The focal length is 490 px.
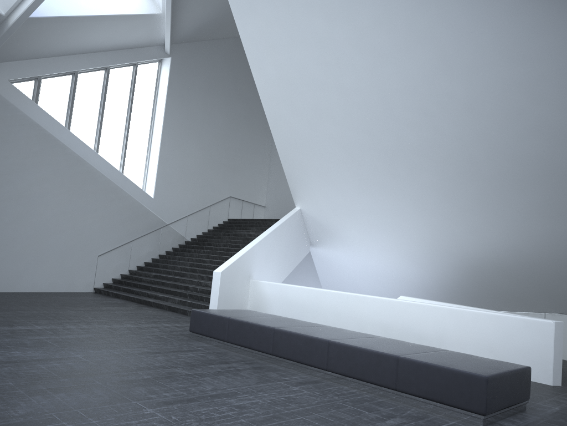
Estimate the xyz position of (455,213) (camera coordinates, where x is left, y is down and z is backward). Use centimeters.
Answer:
(-428, 2, -1219)

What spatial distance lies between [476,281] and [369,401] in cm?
856

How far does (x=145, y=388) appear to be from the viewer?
18.9 feet

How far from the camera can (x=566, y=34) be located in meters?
7.49

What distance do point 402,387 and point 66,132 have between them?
1385cm

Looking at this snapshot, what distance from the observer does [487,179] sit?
35.1ft

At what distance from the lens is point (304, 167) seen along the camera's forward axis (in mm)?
15732

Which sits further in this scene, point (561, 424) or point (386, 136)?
point (386, 136)

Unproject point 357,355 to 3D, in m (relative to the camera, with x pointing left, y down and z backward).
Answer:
(-1.03, 1.96, -6.78)

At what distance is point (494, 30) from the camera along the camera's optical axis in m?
8.23

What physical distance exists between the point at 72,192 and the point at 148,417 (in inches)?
516

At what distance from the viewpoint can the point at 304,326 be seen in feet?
28.0

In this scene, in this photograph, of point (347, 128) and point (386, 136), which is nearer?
point (386, 136)

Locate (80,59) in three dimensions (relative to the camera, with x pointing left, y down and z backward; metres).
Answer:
(6.78, -5.12, -16.35)

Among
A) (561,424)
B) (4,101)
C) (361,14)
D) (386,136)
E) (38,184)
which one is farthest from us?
(38,184)

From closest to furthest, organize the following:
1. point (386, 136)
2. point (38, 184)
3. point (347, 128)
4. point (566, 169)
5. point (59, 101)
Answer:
point (566, 169), point (386, 136), point (347, 128), point (38, 184), point (59, 101)

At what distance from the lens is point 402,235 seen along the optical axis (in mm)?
14531

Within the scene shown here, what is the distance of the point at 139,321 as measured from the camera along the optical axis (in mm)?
11169

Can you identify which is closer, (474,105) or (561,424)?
(561,424)

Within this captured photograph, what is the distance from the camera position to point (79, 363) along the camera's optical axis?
6681 mm

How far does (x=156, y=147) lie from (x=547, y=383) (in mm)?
15954

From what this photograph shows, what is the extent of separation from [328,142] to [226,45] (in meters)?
12.0

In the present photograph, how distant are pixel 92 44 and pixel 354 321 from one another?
1230 centimetres
